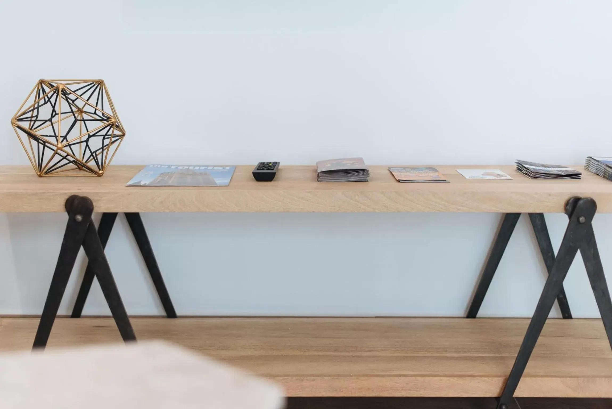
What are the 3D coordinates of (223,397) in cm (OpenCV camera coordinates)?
(-7, 16, 38)

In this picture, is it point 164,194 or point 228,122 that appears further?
point 228,122

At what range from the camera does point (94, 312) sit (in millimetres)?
1646

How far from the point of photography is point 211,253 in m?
1.58

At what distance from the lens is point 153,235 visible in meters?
1.57

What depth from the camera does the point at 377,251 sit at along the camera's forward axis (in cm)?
158

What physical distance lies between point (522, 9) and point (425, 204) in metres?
0.72

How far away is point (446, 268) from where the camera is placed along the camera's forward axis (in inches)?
62.9

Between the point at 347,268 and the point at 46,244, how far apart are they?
1.05 m

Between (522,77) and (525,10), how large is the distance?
0.19 m

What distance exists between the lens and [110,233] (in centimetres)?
149

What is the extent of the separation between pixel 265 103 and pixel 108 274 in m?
0.69

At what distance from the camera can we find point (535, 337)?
3.98 feet

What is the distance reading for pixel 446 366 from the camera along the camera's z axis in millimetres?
1313

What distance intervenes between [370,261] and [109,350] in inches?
48.5

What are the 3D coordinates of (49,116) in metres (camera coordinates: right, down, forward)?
(-0.80, -0.27, 1.41)

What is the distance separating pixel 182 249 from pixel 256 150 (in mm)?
441

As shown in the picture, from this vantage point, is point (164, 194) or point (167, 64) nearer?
point (164, 194)

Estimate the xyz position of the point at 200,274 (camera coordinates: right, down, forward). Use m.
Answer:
(-0.37, 0.25, 1.60)

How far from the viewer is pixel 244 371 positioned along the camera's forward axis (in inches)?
50.4

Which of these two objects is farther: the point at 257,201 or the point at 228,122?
the point at 228,122
